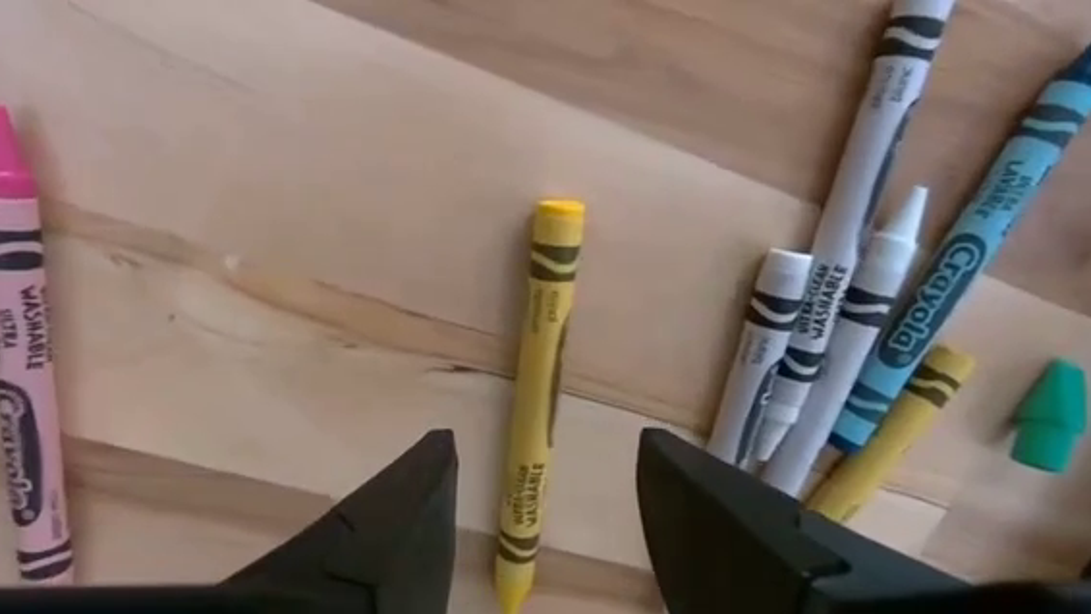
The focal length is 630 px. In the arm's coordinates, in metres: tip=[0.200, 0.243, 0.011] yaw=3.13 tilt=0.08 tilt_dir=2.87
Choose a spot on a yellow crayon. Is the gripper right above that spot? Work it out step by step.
Yellow crayon: pixel (535, 414)
Spot straight below the gripper: (545, 412)
Offset right in the picture ≈ -0.002 m
Offset up in the picture ≈ 0.000 m
Picture right, in the arm's axes = (cos(yaw), sin(yaw)) = (cos(3.13), sin(3.13)) = (-1.000, 0.012)
Picture up, in the arm's axes = (-sin(yaw), cos(yaw)) = (-0.012, -1.000)
Move = offset right × picture right + offset up × picture up = -0.002 × (-1.000, 0.012) + 0.000 × (-0.012, -1.000) = (0.002, 0.000) m
Goal = tip + move = (0.200, 0.243) + (0.002, 0.000) = (0.202, 0.243) m
Length of the move = √(0.002² + 0.000²) = 0.002 m
Lined up (within 0.02 m)? 0.002 < 0.02, so yes
